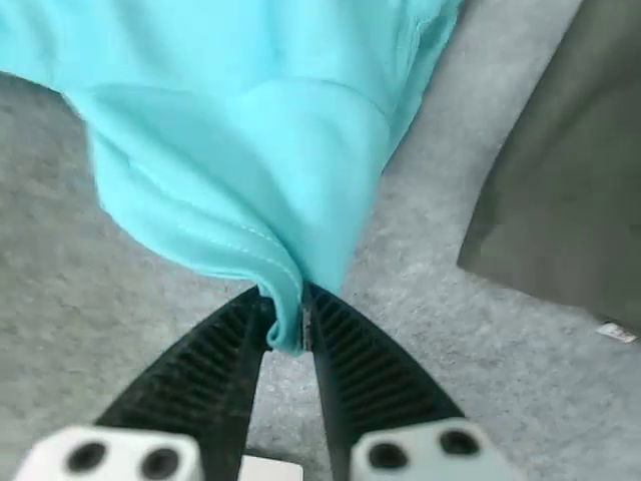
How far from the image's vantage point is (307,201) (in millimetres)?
161

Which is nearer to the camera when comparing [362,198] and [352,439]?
[352,439]

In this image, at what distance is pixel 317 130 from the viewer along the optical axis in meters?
0.16

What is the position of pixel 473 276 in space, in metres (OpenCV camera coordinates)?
(0.075, 0.020, 0.217)

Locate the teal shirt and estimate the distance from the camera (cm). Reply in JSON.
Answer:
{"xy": [250, 131], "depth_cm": 16.6}

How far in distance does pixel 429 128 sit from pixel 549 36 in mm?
56

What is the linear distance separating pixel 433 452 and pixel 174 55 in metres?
0.16

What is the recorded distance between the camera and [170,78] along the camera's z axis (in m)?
0.17

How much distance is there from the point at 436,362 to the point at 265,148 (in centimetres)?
14.4

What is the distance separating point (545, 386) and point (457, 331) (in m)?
0.06

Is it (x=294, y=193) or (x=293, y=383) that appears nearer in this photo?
(x=294, y=193)

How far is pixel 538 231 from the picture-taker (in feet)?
0.62

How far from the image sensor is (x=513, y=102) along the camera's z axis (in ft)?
0.62

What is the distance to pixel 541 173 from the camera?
0.606ft

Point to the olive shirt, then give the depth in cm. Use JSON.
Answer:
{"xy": [560, 190], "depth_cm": 18.4}

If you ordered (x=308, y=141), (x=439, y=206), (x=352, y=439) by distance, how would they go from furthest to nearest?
1. (x=439, y=206)
2. (x=308, y=141)
3. (x=352, y=439)

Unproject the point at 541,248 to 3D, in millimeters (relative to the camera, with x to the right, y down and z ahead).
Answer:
(94, 5, 190)

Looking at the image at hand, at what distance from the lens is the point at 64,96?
190 mm

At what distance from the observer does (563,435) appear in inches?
9.88
